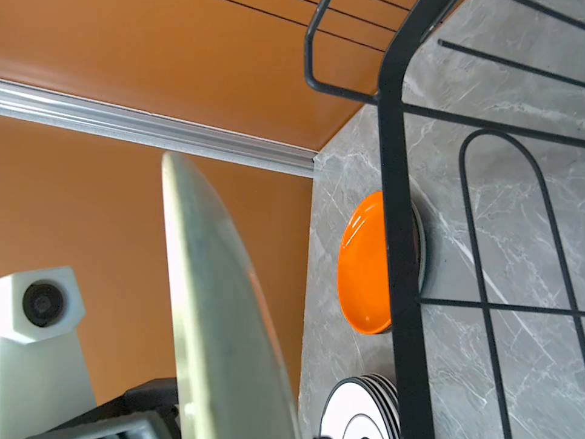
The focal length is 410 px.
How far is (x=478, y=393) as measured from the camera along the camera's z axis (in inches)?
12.75

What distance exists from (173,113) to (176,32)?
0.220 meters

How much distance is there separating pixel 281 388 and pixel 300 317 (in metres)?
0.723

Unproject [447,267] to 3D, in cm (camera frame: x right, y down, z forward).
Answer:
(14.5, 4.3, 38.1)

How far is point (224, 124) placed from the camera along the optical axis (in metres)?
0.774

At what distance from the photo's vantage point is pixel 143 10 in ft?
1.691

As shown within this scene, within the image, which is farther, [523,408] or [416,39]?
[523,408]

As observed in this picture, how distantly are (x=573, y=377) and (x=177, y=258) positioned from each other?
0.908ft

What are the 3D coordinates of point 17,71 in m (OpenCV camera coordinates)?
(-0.444, -0.223, 0.667)

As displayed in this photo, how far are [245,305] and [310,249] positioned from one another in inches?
26.41

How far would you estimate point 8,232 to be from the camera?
2.211 feet

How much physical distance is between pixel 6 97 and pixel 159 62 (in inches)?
11.81

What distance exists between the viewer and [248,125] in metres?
0.767

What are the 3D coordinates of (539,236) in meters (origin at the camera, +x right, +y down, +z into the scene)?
(0.178, 0.012, 0.292)

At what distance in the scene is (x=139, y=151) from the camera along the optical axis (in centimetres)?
76.6

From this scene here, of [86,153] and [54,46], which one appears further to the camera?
[86,153]

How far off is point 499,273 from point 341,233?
323 mm

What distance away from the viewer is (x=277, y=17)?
506 mm

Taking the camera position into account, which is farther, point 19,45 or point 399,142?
point 19,45

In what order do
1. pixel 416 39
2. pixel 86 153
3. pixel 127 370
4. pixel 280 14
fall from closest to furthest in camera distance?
pixel 416 39
pixel 280 14
pixel 127 370
pixel 86 153

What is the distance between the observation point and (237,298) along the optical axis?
0.078 metres

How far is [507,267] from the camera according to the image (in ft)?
1.032

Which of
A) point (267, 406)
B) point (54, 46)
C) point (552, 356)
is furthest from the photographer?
point (54, 46)
